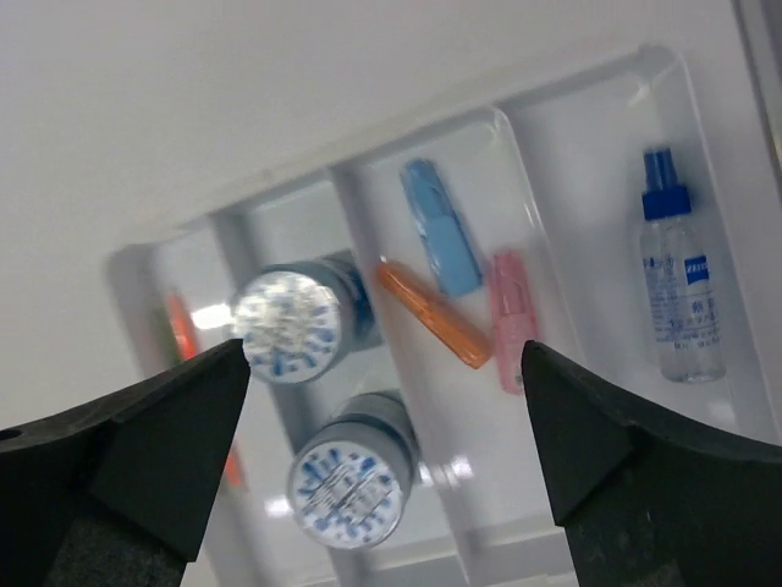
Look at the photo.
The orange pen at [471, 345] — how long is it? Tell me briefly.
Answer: Best guess, 0.09 meters.
